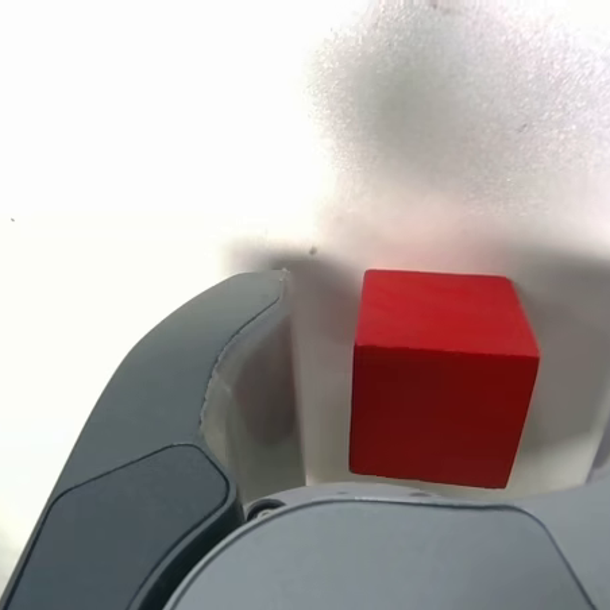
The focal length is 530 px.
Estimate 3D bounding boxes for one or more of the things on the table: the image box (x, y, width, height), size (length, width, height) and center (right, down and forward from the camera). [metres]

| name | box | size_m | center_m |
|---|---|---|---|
| red cube | [350, 270, 190, 219] | [0.038, 0.036, 0.044] | [0.032, 0.015, 0.137] |

